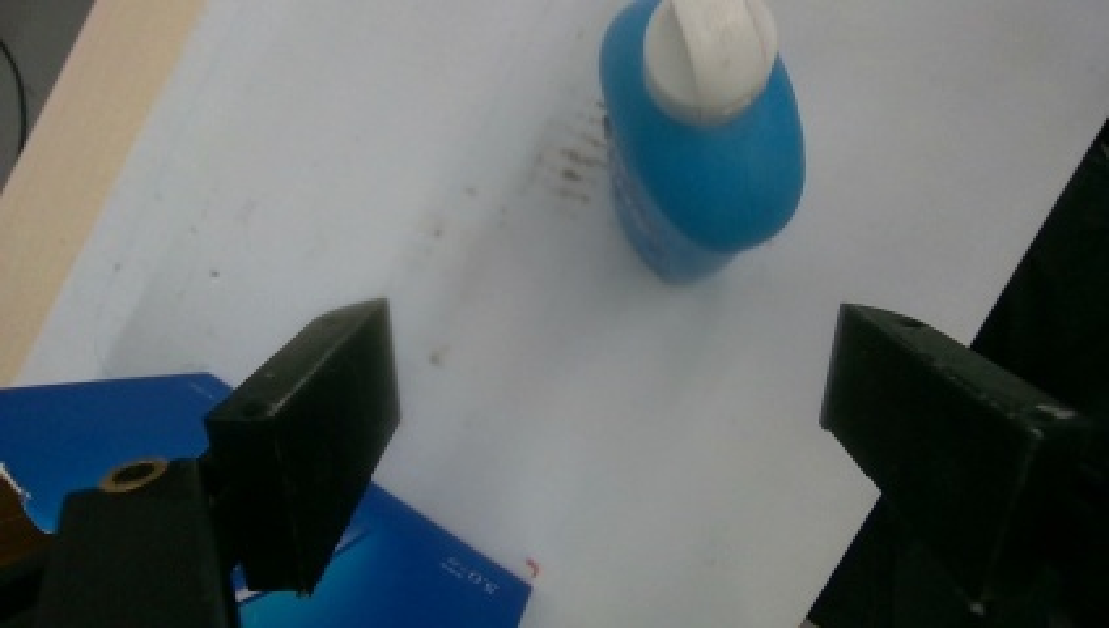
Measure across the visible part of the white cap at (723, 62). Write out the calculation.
True span ~ 3.0 cm
Edge pixels: (644, 62), (772, 62)
Span in the image = 772 - 644 = 128 px
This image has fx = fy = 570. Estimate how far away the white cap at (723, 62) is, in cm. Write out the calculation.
Depth = focal length * true span / span in the image = 570 * 3.0 / 128 = 13.4 cm
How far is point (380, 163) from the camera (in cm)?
34.5
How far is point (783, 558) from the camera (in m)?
0.32
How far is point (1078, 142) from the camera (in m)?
0.30
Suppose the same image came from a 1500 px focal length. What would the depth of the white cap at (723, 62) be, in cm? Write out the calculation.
Depth = focal length * true span / span in the image = 1500 * 3.0 / 128 = 35.2 cm
